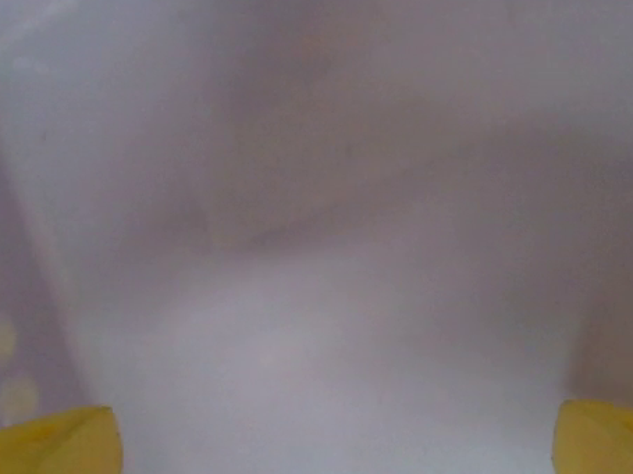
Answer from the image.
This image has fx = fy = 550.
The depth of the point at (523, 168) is 0.10m.
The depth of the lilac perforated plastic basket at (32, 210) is 0.14m.
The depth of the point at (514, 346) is 0.11m.
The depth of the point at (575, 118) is 0.10m.
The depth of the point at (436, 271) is 0.11m.
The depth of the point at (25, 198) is 0.14m.
